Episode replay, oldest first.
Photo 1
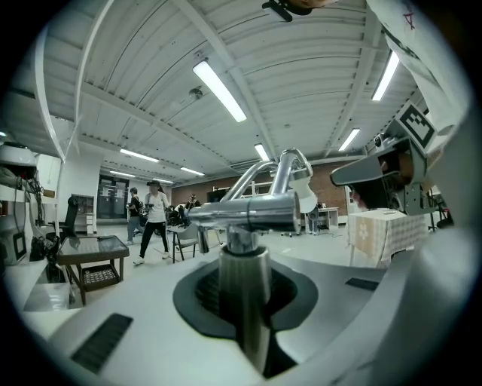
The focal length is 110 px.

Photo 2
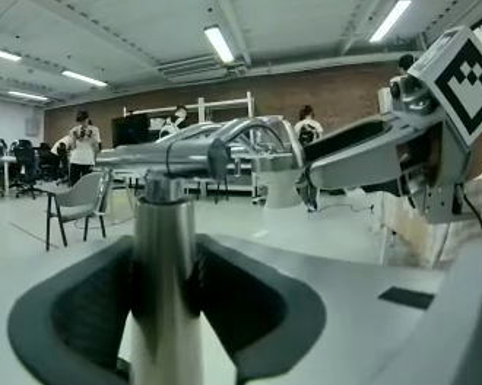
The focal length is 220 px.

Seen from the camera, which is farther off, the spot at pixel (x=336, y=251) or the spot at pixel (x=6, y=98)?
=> the spot at pixel (x=6, y=98)
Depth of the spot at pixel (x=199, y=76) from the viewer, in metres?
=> ~4.14 metres
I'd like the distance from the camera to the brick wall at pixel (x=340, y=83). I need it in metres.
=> ~4.24 metres
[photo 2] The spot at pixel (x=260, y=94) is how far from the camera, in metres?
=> ~4.34 metres
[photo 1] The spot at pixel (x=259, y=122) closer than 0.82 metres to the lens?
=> no
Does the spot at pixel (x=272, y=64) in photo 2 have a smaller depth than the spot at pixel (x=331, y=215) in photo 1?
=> no
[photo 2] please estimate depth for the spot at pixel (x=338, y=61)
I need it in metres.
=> ~3.96 metres
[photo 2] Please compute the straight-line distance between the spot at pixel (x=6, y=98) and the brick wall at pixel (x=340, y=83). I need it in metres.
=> ~7.21 metres
